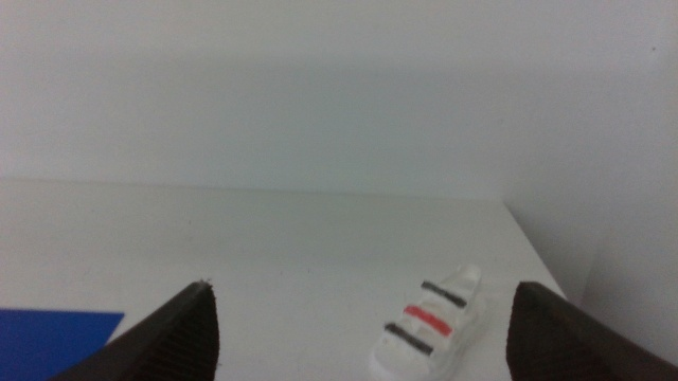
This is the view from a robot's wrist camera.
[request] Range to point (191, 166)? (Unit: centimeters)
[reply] 64.8
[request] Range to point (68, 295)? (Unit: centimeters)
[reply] 42.6
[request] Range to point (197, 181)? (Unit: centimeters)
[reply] 65.6
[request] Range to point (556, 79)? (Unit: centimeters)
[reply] 58.6
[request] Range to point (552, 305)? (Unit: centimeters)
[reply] 10.1
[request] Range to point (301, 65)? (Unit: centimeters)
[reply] 58.6
